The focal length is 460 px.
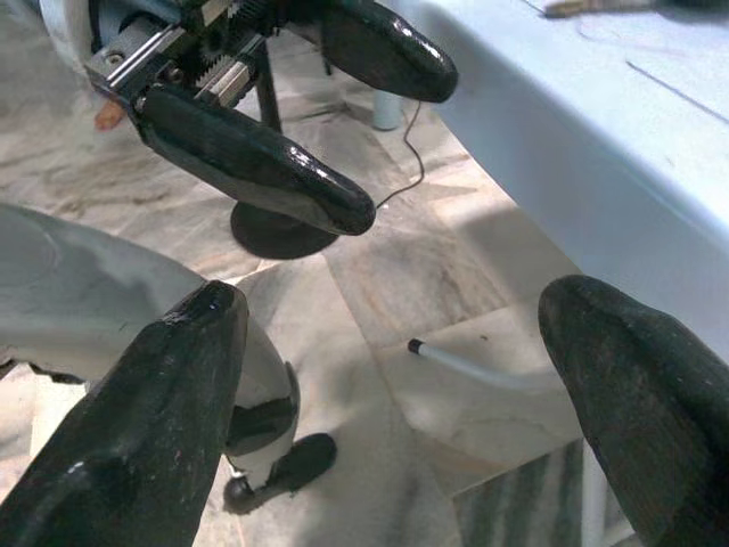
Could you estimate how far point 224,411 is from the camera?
86 millimetres

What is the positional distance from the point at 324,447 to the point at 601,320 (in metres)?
0.777

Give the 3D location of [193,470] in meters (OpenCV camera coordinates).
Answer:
(-0.026, 0.031, 0.071)

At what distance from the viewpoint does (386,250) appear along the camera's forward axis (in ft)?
3.619

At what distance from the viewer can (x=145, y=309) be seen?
0.935 ft

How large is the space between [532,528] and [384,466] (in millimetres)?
249

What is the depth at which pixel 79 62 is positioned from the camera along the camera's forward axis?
13.1 cm

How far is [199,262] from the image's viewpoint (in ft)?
3.568

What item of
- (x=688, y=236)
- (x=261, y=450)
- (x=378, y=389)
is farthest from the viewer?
(x=378, y=389)

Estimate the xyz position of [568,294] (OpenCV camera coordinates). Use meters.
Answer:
(0.041, 0.005, 0.090)

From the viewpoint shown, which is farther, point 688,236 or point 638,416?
point 688,236

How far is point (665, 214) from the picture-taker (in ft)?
0.367

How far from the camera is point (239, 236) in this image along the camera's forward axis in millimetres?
1136

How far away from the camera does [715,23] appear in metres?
0.161

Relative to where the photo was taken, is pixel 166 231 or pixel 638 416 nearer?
pixel 638 416

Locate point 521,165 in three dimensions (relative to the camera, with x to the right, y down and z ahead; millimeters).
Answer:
(55, -36, 160)

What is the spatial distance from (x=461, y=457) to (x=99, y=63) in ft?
2.630

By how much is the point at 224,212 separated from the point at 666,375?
1.206 m

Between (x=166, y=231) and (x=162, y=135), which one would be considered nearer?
(x=162, y=135)

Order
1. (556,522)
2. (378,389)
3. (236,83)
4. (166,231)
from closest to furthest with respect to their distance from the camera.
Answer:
(236,83) < (556,522) < (378,389) < (166,231)

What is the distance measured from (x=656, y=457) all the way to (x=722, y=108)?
0.371ft

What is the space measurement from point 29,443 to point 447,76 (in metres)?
0.984

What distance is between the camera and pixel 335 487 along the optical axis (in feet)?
2.500
